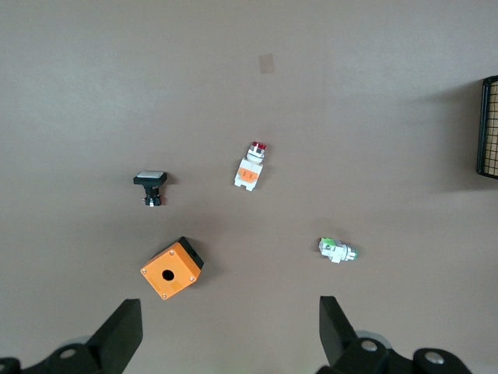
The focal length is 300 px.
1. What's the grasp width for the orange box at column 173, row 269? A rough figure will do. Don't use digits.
ninety-six millimetres
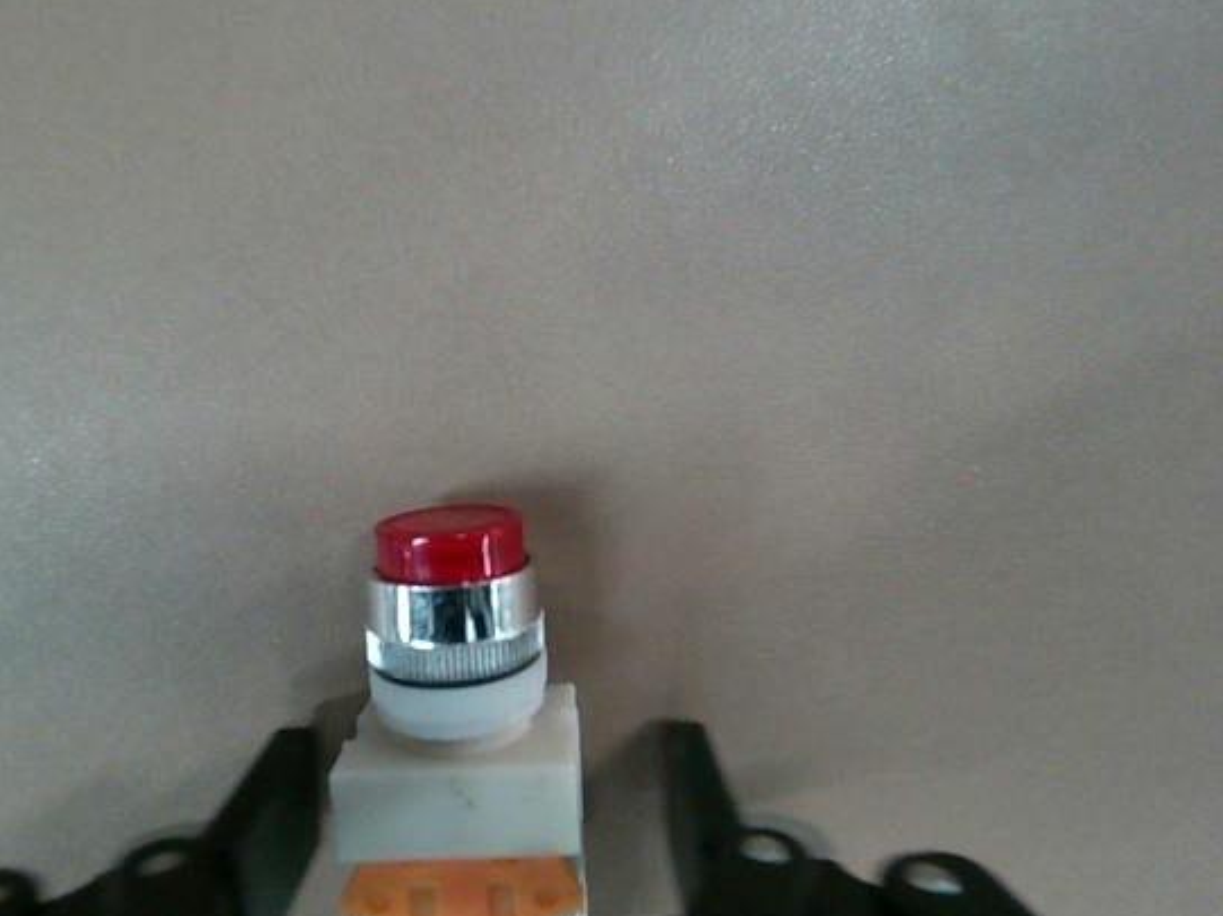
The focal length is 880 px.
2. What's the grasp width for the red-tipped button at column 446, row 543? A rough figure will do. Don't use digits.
twenty-two millimetres
